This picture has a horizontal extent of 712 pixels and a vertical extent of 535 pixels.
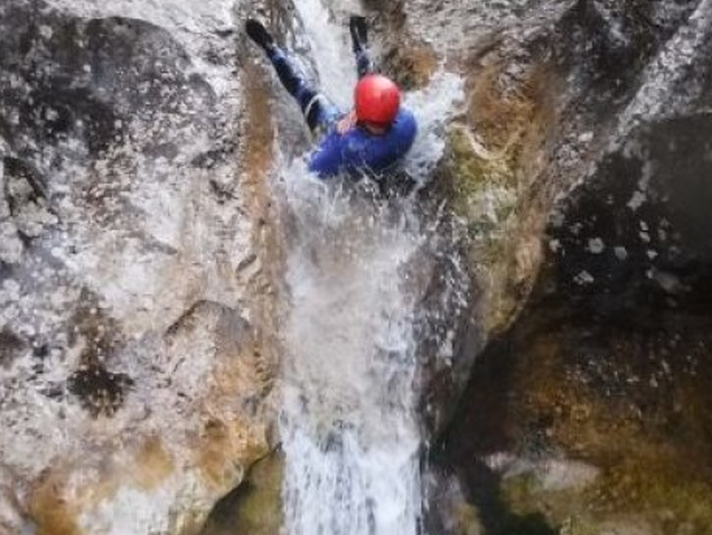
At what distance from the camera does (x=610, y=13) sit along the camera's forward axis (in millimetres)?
6936

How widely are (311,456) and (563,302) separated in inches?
69.1

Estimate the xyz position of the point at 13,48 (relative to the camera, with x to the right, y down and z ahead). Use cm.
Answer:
(-223, -142, 681)

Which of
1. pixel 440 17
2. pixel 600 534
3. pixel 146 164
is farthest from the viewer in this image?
pixel 440 17

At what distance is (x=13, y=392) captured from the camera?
5.94 meters

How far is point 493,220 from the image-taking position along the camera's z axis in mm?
6866

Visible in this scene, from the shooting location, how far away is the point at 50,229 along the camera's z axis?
6.42 metres

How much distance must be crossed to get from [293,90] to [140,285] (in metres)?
2.21

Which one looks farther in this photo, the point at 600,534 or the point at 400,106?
the point at 400,106

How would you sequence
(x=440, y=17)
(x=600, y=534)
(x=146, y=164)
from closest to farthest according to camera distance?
(x=600, y=534) → (x=146, y=164) → (x=440, y=17)

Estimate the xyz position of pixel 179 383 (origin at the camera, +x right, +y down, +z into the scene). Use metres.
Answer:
(-1.02, 0.67, 6.11)

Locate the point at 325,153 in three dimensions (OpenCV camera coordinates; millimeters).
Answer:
(-210, -792, 7276)

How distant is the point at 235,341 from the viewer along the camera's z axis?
6.36 metres

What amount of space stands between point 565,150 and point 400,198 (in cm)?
135

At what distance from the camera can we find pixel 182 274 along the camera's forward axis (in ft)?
21.2

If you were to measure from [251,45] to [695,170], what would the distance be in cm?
358

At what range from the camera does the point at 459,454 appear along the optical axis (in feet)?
20.5

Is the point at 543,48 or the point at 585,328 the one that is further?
the point at 543,48

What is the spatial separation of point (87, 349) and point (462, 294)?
2.31 metres

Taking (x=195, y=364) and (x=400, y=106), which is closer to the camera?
(x=195, y=364)

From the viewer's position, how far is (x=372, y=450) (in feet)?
21.3

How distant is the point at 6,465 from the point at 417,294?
2720 mm

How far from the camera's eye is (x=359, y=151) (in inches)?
283
